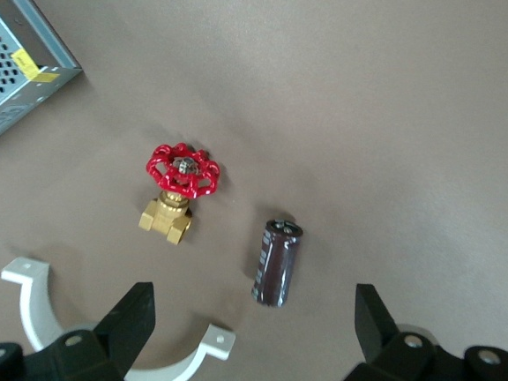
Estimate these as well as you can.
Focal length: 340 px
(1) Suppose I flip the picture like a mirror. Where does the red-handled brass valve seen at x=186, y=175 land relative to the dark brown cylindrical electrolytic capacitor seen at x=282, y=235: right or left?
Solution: right
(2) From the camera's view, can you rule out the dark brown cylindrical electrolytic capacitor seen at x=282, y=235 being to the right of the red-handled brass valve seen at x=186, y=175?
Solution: no
